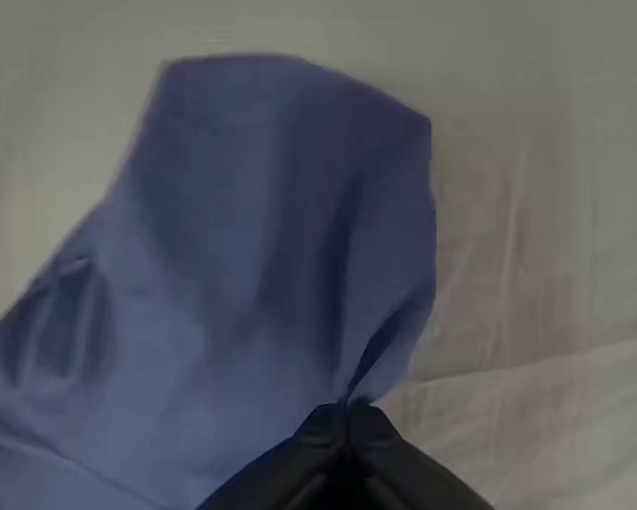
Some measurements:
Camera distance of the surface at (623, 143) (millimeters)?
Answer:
Approx. 142 millimeters
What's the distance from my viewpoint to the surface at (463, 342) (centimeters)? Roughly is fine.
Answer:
Approx. 14 centimeters
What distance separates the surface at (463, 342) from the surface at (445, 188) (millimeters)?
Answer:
Approx. 57 millimeters
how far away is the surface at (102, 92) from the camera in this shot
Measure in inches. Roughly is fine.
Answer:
Approx. 7 inches
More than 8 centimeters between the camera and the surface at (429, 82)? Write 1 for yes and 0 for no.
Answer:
1
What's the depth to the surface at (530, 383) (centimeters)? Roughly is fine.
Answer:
Approx. 13 centimeters
